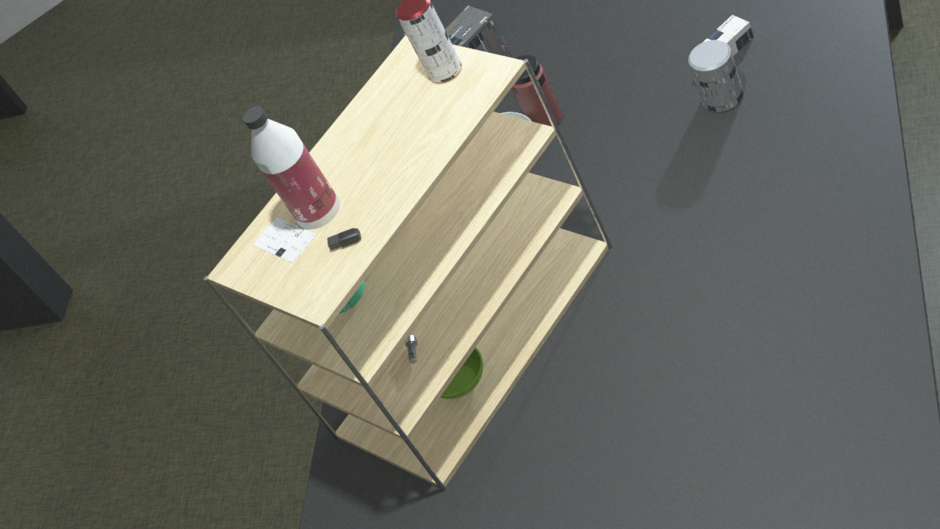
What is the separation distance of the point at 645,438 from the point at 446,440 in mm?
321

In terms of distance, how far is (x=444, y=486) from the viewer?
2122 mm

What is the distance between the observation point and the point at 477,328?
6.865ft

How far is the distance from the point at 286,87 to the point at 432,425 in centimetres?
230.6

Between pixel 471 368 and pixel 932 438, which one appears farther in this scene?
pixel 471 368

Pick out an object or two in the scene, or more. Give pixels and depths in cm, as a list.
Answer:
- plug [344,239]: 187.3 cm
- can [715,76]: 233.6 cm

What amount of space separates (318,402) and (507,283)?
4.641 ft

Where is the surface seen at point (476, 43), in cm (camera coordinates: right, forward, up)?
(1.3, 255.0, 41.0)

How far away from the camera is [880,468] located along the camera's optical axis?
1.883 meters

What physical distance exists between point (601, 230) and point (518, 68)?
39.0 centimetres

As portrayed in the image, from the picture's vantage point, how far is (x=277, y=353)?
3.592 metres

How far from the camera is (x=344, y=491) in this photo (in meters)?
2.189

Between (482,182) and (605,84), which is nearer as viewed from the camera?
(482,182)

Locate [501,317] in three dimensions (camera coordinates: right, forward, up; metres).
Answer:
(0.052, 2.282, -0.087)

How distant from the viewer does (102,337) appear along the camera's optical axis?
387.7cm

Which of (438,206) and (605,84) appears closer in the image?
(438,206)

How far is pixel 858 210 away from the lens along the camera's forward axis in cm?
216.6

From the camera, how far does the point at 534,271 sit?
231.8cm
